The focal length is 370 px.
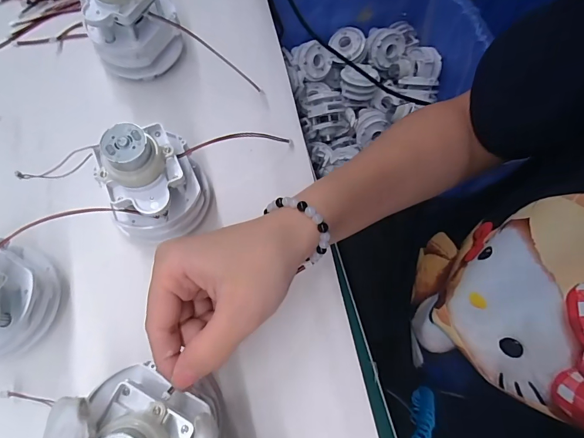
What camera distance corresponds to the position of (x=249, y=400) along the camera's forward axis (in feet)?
0.742

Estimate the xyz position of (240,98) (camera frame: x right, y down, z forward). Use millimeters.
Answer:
(-45, -102, 308)

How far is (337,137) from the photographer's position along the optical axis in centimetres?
68.7

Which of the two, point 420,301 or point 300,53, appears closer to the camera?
point 420,301

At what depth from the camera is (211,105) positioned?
305 millimetres

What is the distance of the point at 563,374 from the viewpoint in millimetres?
236

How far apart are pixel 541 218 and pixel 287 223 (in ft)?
0.515

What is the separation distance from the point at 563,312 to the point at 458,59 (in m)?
0.576

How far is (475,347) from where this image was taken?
0.950ft

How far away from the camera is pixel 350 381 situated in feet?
0.780

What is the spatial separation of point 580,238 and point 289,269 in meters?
0.169

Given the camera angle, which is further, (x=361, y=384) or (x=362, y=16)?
(x=362, y=16)

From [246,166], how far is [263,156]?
0.054 ft

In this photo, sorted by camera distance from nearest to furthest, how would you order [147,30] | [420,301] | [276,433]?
[276,433] < [147,30] < [420,301]

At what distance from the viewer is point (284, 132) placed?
0.960ft

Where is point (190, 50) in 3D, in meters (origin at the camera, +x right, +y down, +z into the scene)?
(-0.088, -0.145, 0.309)

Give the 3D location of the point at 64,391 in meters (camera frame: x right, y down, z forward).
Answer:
(-0.138, 0.104, 0.214)

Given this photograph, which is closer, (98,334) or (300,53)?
(98,334)

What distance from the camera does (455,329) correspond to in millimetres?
294

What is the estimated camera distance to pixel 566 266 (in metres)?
0.232

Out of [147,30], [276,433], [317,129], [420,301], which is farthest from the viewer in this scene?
[317,129]

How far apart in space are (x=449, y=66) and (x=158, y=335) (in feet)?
2.382

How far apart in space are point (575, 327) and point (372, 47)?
0.619m
